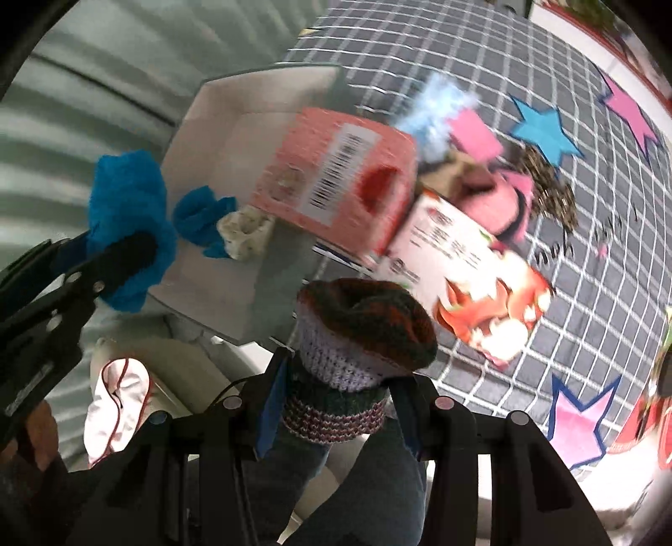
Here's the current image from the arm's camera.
The pink tissue box @ (336, 185) lies at roughly 133 mm from the camera.
Between the knitted hat @ (361, 332) and the red-and-white tissue pack @ (475, 286), the object deeper in the scene is the red-and-white tissue pack.
From the lens, the point at (269, 112) is about 307 mm away.
In the real scene, the red-and-white tissue pack @ (475, 286) and the pink tissue box @ (336, 185) are separated by 139 mm, point to point.
